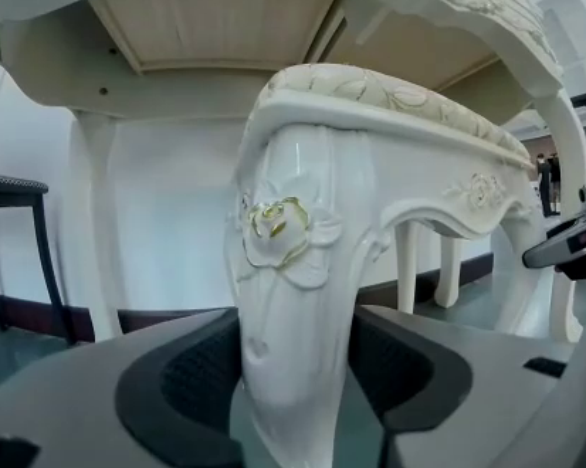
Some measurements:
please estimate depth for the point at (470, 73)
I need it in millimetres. 312
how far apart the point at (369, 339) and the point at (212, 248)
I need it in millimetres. 430
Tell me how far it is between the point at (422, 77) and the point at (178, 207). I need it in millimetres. 610
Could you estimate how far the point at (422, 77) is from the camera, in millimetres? 359
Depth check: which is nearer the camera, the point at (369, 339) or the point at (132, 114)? point at (369, 339)
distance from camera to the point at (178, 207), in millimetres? 420
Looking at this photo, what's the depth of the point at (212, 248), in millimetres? 454
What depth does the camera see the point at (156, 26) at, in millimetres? 194
